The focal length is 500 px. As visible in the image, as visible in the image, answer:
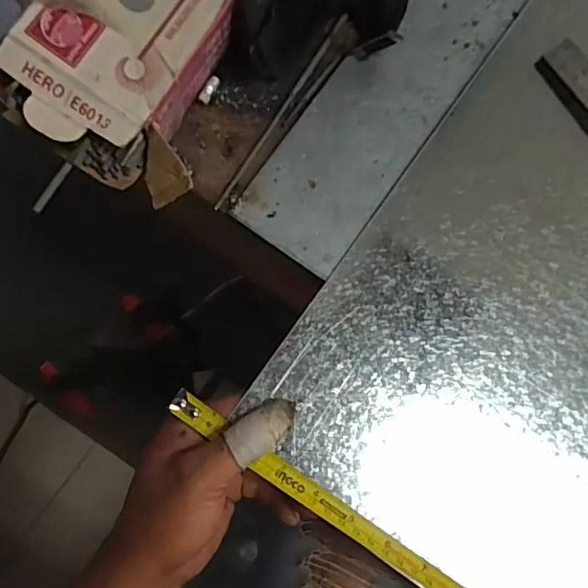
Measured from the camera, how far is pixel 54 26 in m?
0.290

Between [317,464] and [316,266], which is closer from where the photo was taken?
[317,464]

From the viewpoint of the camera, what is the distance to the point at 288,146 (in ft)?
1.104

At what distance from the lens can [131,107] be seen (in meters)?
0.292

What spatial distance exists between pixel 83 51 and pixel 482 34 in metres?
0.258

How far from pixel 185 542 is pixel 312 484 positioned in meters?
0.078

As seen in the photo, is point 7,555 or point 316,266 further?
point 7,555

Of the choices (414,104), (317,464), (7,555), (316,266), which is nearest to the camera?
(317,464)

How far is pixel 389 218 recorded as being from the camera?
0.328 m

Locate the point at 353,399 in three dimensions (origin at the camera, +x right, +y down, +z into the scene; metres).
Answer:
(0.036, 0.066, 0.294)

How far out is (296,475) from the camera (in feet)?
0.919

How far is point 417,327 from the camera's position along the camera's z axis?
12.20 inches

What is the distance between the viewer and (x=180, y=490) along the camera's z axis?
0.249 meters

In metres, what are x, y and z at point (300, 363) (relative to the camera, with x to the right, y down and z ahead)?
(0.004, 0.044, 0.297)

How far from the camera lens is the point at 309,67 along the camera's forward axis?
357 mm

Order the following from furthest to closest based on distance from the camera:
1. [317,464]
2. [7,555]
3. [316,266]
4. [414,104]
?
[7,555], [414,104], [316,266], [317,464]

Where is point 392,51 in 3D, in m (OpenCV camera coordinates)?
(0.066, -0.158, 0.366)

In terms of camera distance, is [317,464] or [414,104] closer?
[317,464]

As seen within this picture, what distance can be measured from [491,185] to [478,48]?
97 millimetres

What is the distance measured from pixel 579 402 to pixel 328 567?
0.233m

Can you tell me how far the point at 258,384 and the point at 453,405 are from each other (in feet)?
0.399

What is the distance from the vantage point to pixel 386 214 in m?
0.328

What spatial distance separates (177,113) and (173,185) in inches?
1.76
